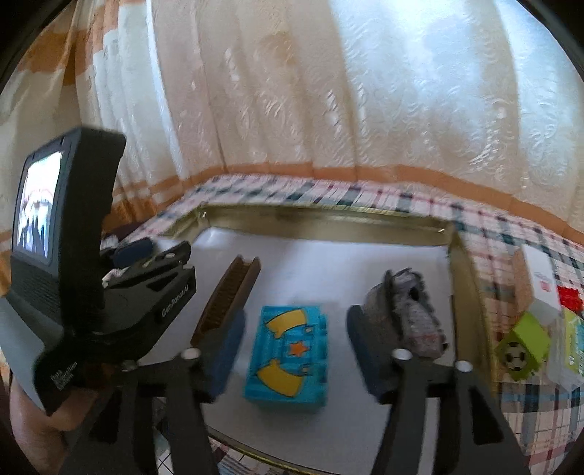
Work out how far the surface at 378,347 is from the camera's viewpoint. It's 7.7 centimetres away.
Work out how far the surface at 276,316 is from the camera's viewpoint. It's 13.6 centimetres away.
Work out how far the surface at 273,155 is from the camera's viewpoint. It's 41.9 centimetres away.
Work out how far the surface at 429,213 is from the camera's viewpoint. It's 27.1 centimetres away.
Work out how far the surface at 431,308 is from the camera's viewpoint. It's 12.6 centimetres away.
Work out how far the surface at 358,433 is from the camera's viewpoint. It's 9.5 centimetres away.
